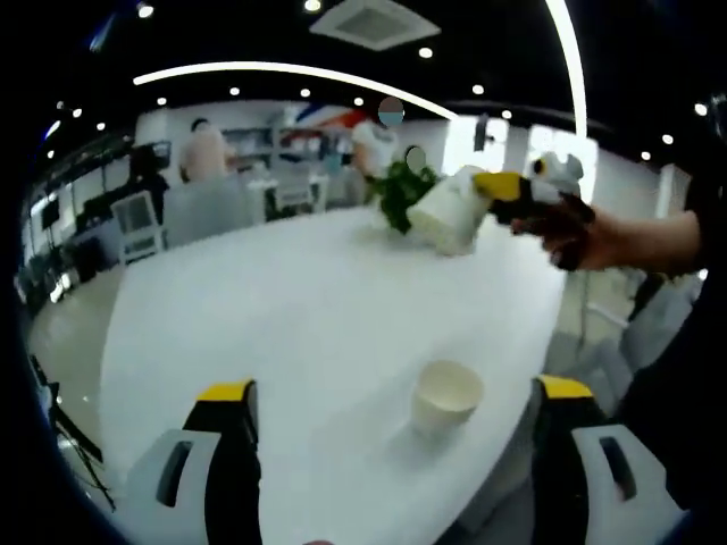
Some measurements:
the spot at pixel (374, 438) depth ... 27 cm.
the white bench at (295, 307) range from camera ... 51 cm.
depth of the standing cup at (445, 395) ... 23 cm.
the spot at pixel (496, 191) to the white bench at (295, 307) dist ... 46 cm.
range the spot at pixel (374, 298) to the standing cup at (445, 395) ... 37 cm.
the spot at pixel (496, 191) depth estimate ... 21 cm.
